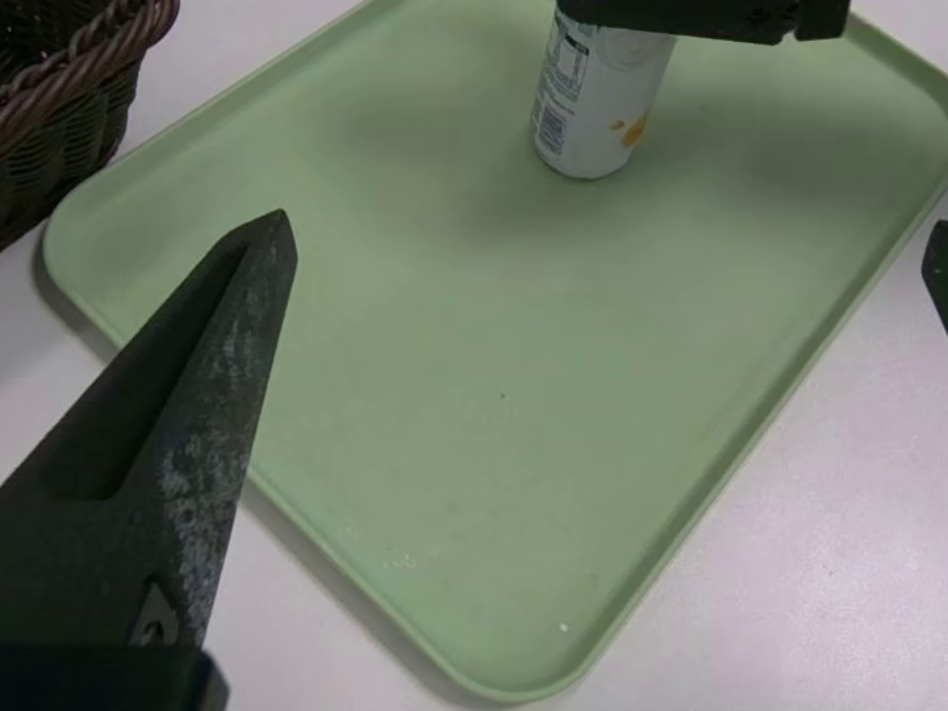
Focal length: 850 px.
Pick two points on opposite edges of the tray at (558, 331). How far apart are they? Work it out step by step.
Physical span ≈ 27.2 cm
Opposite edges: (337, 21), (757, 435)
Span in the image = √((757 - 337)² + (435 - 21)²) = 590 px
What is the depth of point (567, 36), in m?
0.322
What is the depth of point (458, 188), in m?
0.379
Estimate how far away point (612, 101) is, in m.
0.338
